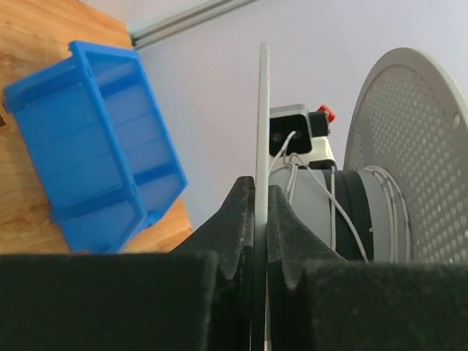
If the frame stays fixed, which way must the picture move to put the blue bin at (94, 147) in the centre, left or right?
right

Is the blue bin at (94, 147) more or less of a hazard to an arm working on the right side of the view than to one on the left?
less

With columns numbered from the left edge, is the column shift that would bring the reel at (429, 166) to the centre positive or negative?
negative

